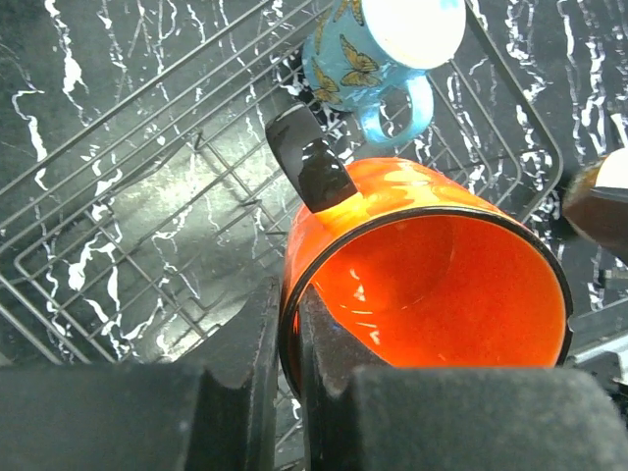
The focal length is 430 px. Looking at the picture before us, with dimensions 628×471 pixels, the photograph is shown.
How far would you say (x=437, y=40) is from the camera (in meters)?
0.293

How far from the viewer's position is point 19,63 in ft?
1.039

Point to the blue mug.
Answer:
[368, 59]

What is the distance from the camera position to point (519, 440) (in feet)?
0.100

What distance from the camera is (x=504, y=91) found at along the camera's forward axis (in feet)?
1.640

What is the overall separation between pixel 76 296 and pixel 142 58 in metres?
0.203

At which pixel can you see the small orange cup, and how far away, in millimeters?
(417,284), 180 millimeters

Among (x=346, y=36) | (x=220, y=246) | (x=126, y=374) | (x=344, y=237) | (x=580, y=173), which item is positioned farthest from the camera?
(x=580, y=173)

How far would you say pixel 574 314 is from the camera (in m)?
0.541

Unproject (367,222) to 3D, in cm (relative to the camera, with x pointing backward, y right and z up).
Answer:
(-11.3, 1.4, 0.3)

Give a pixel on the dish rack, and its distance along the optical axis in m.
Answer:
[83,255], 0.331 m

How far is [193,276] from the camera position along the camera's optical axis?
364mm

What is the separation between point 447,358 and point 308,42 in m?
0.299

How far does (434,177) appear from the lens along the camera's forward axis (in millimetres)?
142

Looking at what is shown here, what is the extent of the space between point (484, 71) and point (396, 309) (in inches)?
16.09

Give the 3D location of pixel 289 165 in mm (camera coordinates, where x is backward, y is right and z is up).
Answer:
(-118, -7, 19)

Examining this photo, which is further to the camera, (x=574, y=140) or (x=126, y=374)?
(x=574, y=140)

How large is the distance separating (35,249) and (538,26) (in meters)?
0.592

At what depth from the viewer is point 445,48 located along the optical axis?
0.297m

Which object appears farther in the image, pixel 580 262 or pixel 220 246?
pixel 580 262
